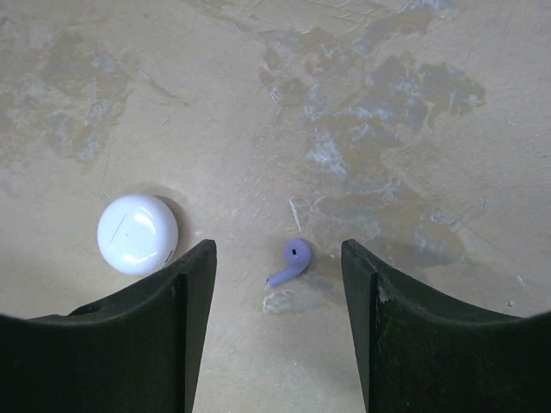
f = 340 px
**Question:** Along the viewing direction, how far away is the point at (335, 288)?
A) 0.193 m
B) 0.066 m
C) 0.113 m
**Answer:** A) 0.193 m

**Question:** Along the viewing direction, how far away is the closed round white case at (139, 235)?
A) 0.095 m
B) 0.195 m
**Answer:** B) 0.195 m

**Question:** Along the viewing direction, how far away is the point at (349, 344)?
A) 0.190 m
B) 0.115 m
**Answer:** A) 0.190 m

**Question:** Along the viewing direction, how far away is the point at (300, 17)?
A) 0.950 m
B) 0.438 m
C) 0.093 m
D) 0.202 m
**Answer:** D) 0.202 m

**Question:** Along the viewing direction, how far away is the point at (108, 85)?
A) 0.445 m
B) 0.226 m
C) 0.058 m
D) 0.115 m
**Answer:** B) 0.226 m

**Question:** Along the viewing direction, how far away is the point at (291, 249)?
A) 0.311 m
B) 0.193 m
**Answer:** B) 0.193 m

